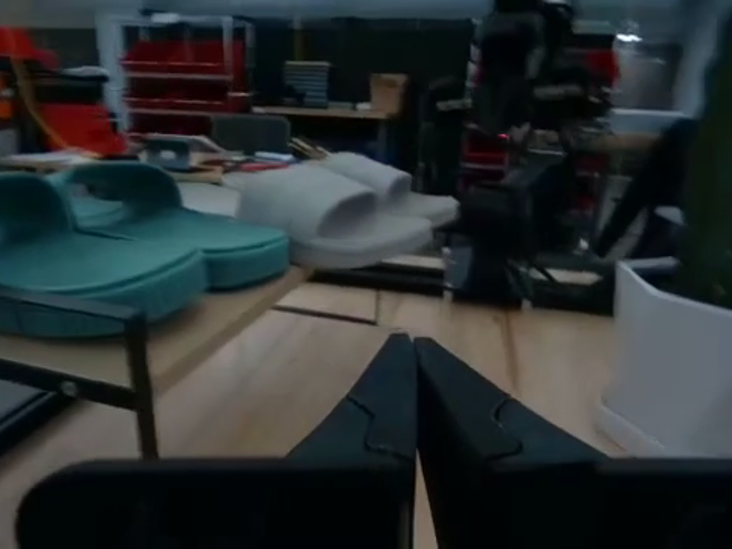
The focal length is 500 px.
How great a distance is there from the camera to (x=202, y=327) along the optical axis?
271mm

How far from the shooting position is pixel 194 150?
229.6cm

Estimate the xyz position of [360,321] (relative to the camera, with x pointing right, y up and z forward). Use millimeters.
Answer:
(-7, -60, 633)

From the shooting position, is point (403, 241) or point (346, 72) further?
point (346, 72)

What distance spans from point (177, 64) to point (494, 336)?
5.469 metres

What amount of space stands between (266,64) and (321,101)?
2.235 ft

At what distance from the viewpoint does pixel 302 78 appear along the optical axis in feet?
16.513

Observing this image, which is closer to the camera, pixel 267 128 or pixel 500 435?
pixel 500 435

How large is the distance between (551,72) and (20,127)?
2991mm

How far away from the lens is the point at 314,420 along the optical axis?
17.03 inches

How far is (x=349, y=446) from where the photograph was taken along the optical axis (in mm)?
61

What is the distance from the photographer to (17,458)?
37.4 centimetres

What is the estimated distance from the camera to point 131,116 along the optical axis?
5.212 m

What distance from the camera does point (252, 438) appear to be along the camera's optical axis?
1.335 ft

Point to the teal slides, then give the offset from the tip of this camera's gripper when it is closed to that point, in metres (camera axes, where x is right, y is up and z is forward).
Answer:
[44,252], offset (-0.200, 0.033, 0.181)

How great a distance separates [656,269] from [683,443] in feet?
0.486

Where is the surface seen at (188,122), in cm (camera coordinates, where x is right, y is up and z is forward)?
(-188.1, 160.5, 522.3)

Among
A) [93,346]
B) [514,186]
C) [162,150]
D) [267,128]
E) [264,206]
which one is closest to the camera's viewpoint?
[93,346]
